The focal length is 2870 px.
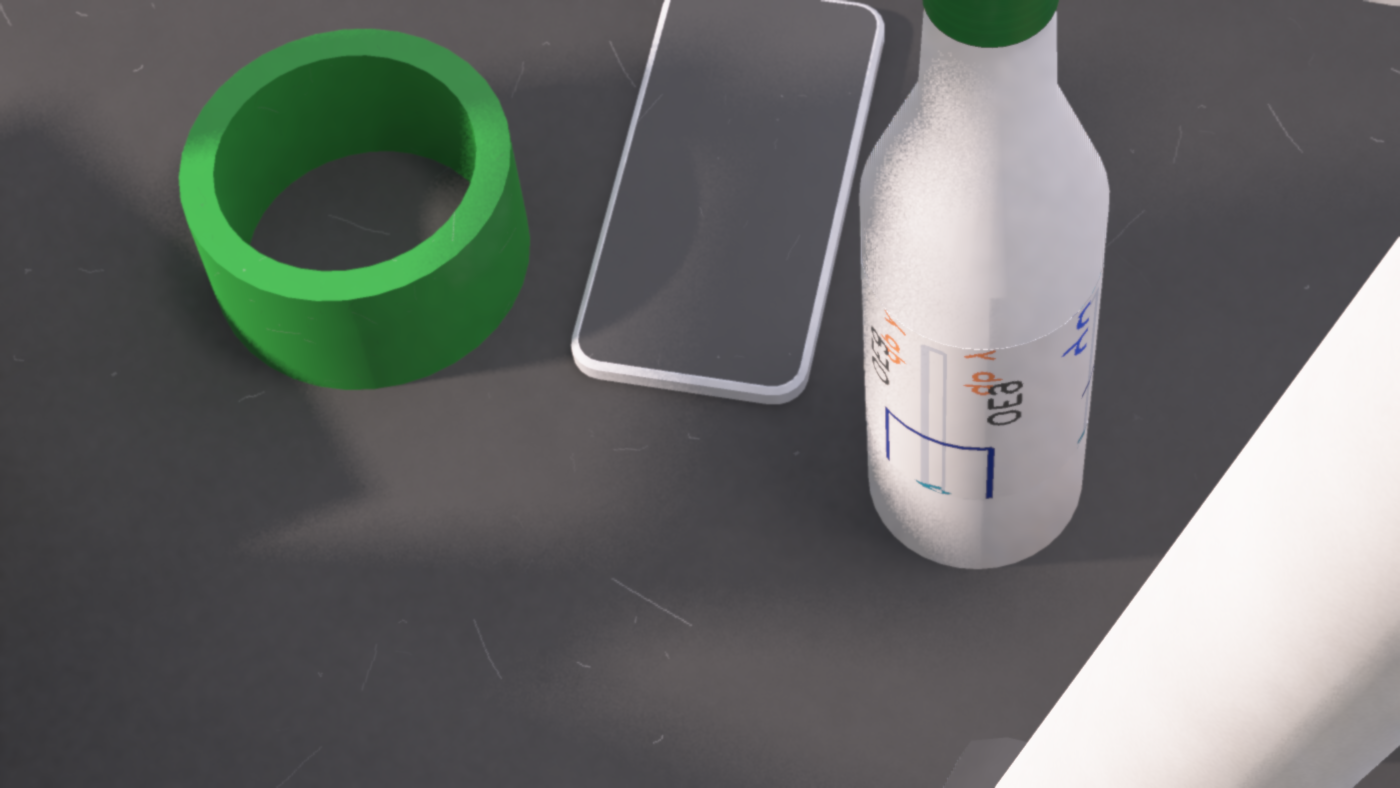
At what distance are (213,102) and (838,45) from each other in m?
0.19

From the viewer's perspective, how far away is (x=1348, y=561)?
0.39m

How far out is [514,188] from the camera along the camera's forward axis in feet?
2.72

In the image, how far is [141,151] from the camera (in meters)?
0.89

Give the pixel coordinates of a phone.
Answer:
(731,198)

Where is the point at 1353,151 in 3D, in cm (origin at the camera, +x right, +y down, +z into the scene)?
(19.5, -7.3, 85.9)

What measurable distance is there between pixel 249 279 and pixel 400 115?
3.47 inches

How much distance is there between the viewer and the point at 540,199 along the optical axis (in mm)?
870

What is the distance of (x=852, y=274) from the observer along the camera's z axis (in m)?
0.85

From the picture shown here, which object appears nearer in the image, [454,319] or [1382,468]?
[1382,468]

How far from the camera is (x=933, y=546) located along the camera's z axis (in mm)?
790

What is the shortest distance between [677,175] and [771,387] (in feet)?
0.26

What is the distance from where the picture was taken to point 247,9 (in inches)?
36.04

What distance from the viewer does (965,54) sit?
0.62 m

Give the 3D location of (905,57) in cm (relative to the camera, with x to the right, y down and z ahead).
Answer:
(6.4, -10.4, 88.8)

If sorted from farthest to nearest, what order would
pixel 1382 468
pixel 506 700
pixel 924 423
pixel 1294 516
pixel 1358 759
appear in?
1. pixel 506 700
2. pixel 924 423
3. pixel 1358 759
4. pixel 1294 516
5. pixel 1382 468

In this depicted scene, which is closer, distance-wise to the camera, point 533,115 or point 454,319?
point 454,319

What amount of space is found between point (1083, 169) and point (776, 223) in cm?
18.9
